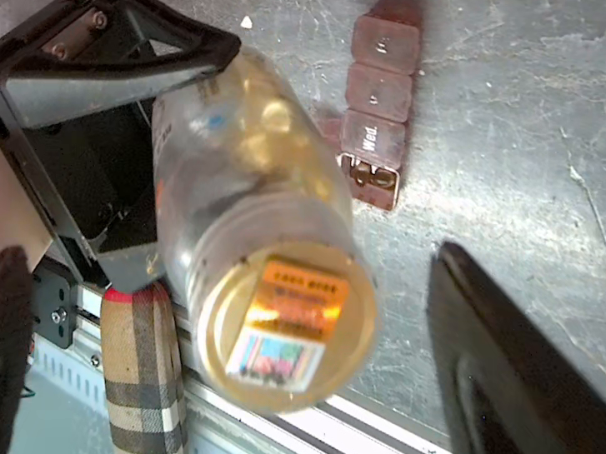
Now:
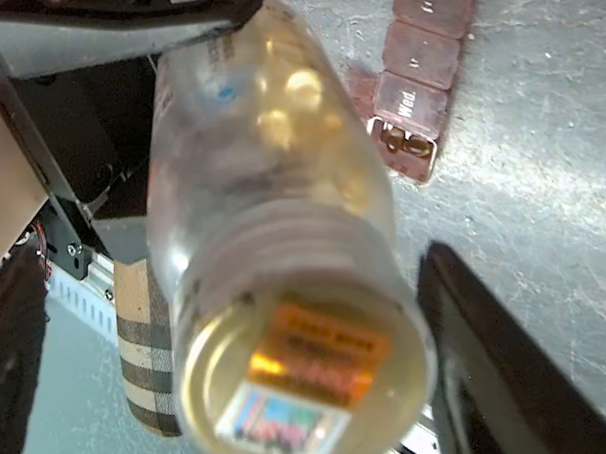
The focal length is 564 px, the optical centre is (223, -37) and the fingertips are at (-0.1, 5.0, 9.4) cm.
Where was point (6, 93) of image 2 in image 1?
[18, 143]
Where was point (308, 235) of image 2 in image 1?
[284, 213]
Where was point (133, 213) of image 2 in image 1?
[133, 243]
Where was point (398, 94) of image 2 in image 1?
[361, 130]
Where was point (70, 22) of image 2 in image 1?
[78, 75]
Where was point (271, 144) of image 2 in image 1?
[252, 163]
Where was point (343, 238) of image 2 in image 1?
[311, 213]
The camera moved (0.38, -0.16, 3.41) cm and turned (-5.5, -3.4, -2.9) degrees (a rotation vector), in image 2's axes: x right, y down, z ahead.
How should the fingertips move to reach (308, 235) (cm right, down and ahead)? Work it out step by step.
Match in image 1: (284, 213)
Lens distortion: small
With the camera's turn undone = (284, 213) rotated by (5.5, 3.4, 2.9) degrees = (304, 156)
Parallax in y = 156 - 235 = -79 px
Pixels from centre = 156 - (-37) = 193 px
Depth = (focal length * move down - pixels from centre * move ahead) / parallax = (564 * (-0.16) - 193 * 3.41) / (-79) = (-90.24 - 658.13) / (-79) = -748.37 / (-79) = 9.5 cm
Right of the camera: about 1.4 cm
Down from the camera: about 4.3 cm
Offset = (right, down, depth) - fingertips = (1.4, 4.3, 9.5) - (-0.1, 5.0, 9.4) = (1.5, -0.7, 0.1) cm
Between the fingers? yes
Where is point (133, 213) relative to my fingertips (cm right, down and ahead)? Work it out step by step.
Match in image 1: (133, 243)
Lens distortion: small, but non-square pixels can throw off triangulation
Estimated depth: about 17.9 cm
Right of the camera: about -2.8 cm
Down from the camera: about 7.4 cm
Offset = (right, down, depth) - fingertips = (-2.8, 7.4, 17.9) - (-0.1, 5.0, 9.4) = (-2.7, 2.4, 8.5) cm
Between the fingers? no
